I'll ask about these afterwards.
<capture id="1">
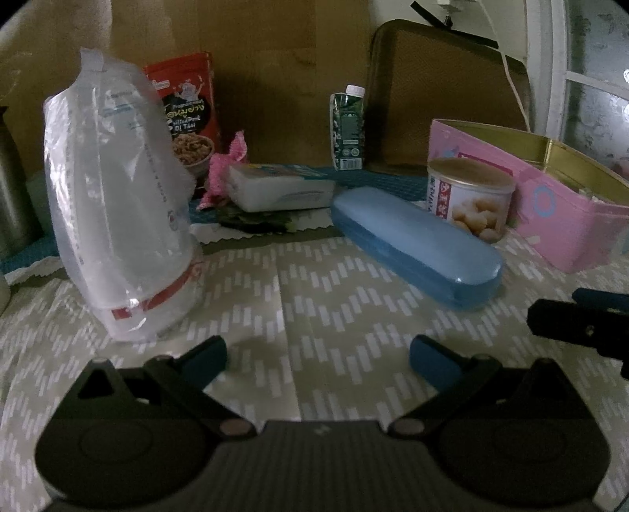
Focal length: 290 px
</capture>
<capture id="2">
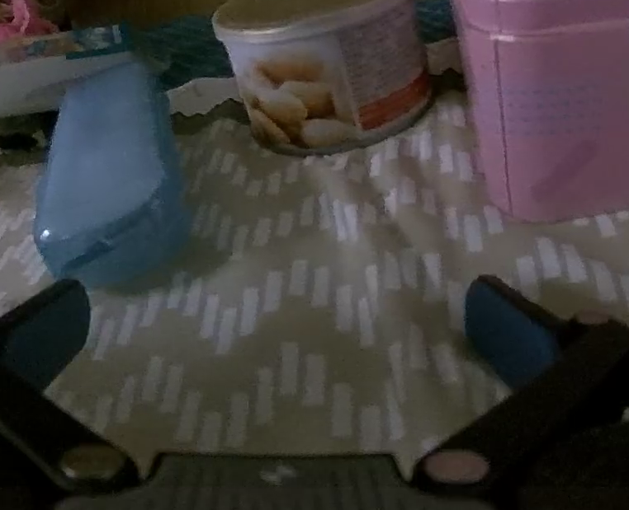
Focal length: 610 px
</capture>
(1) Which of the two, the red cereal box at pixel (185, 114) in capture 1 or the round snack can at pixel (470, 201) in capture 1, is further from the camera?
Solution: the red cereal box
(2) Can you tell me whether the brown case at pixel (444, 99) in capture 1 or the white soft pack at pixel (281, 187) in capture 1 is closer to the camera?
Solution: the white soft pack
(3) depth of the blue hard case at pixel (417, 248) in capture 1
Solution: approx. 6.5 inches
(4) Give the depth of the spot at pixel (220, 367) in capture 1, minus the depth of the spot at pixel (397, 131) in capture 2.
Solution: -3.9 inches
